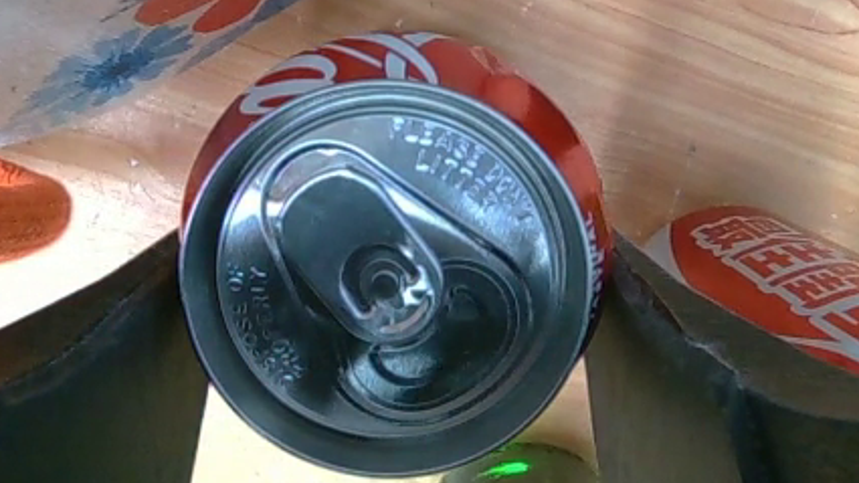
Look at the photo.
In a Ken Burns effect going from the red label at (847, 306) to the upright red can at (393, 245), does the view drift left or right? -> left
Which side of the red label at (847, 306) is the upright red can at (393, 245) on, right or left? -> left
